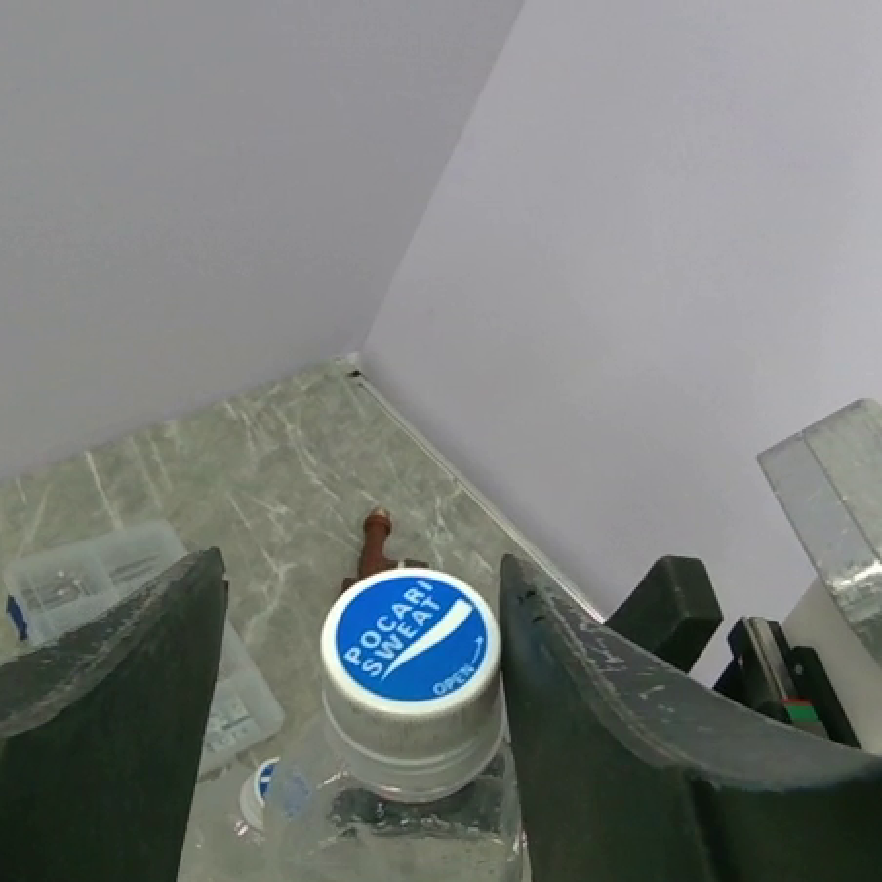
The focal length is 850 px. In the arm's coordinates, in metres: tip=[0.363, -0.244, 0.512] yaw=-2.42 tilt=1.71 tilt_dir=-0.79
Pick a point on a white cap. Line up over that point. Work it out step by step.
White cap: pixel (412, 639)
Going straight down, the gripper lands at: (361, 572)
Gap right in the image: about 0.007 m
Gap up in the image: about -0.016 m
Image right, in the arm's axes = (cos(yaw), sin(yaw)) = (cos(-2.42), sin(-2.42)) = (-0.751, -0.661)
Image up, in the arm's axes = (-sin(yaw), cos(yaw)) = (0.661, -0.751)
Move = gap right * image right + gap up * image up = 0.007 * (-0.751, -0.661) + (-0.016) * (0.661, -0.751) = (-0.016, 0.007) m
Goal = tip + move = (0.363, -0.244) + (-0.016, 0.007) = (0.347, -0.237) m
Length of the move = sqrt((-0.016)^2 + 0.007^2) = 0.017 m
Lined up before moving (within 0.02 m)? 0.017 < 0.02, so yes
